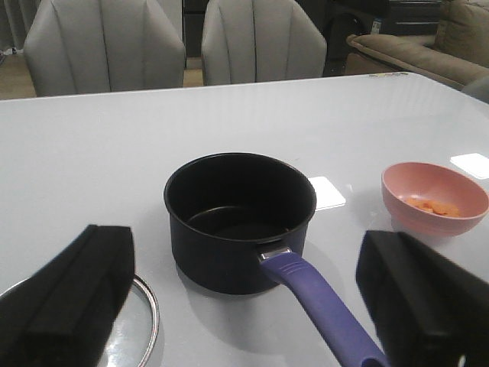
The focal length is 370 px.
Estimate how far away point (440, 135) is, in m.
0.782
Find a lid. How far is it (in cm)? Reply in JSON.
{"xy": [142, 321], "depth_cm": 37.3}
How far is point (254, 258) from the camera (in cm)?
36.2
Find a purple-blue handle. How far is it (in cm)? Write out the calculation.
Pixel: (321, 306)
Edge pixels: (310, 319), (337, 296)
Apparent span = sqrt((337 - 310)**2 + (319 - 296)**2) = 35 px
Real span ~ 2.9 cm
Depth = focal length * real span / apparent span = 370 * 2.9 / 35 = 30.7 cm
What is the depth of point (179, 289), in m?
0.407
